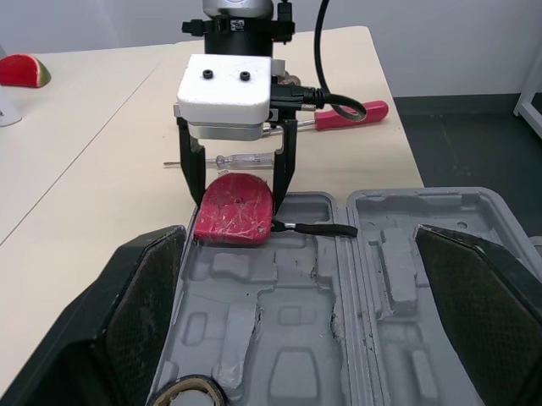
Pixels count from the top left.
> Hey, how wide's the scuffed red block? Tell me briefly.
The scuffed red block is roughly 5.6 centimeters across.
